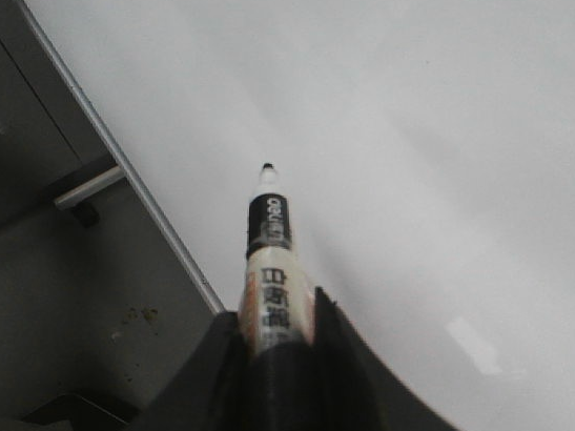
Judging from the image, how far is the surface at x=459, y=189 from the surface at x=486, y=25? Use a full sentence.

The 3D distance between the surface at x=459, y=189 and the surface at x=486, y=25 comes to 3.3 inches.

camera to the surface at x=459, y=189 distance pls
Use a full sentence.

The camera sees the surface at x=459, y=189 at a depth of 11.1 inches.

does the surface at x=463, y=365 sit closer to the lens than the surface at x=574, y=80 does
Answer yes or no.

no

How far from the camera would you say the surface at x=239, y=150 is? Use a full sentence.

The camera is separated from the surface at x=239, y=150 by 15.9 inches.

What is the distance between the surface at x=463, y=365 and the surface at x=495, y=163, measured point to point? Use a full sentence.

A straight line from the surface at x=463, y=365 to the surface at x=495, y=163 would be 4.4 inches long.

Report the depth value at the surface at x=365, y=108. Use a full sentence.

In camera coordinates, the surface at x=365, y=108 has a depth of 12.5 inches.

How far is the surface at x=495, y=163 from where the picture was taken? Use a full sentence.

Along the camera's viewing axis, the surface at x=495, y=163 is 10.5 inches out.

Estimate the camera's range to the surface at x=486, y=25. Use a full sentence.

Relative to the camera, the surface at x=486, y=25 sits at a depth of 10.3 inches.

